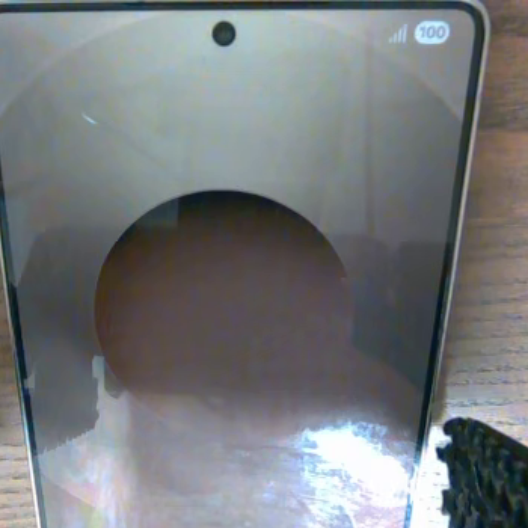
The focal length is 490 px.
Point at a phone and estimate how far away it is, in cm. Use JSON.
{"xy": [230, 141], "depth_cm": 7.8}
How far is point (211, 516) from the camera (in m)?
0.102
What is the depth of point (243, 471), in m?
0.099
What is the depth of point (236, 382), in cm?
9.2
